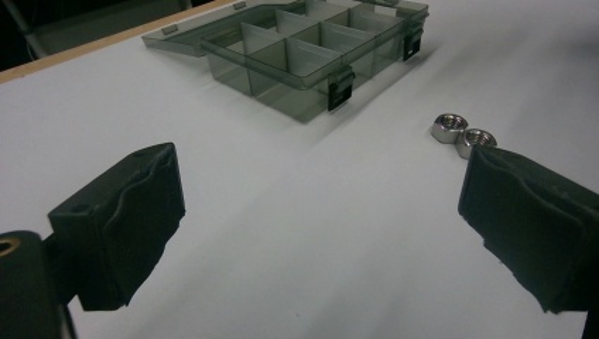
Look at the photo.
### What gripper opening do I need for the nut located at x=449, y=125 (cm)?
1.8 centimetres

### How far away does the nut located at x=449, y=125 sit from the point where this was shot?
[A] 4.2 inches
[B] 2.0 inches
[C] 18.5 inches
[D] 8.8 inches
[D] 8.8 inches

